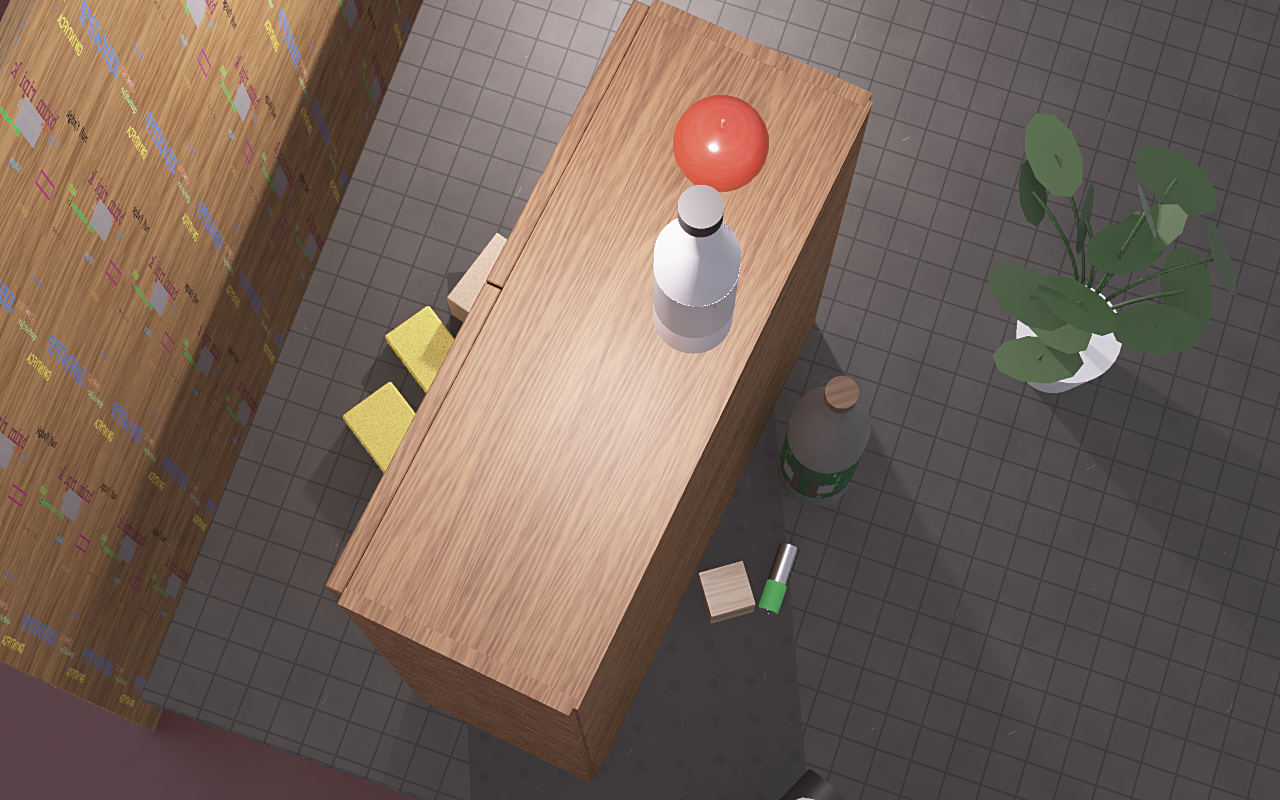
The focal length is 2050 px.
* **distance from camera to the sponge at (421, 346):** 2.1 m.
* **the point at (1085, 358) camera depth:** 2.0 m.
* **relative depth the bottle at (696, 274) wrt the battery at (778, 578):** -0.7 m.
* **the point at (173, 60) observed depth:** 1.9 m.
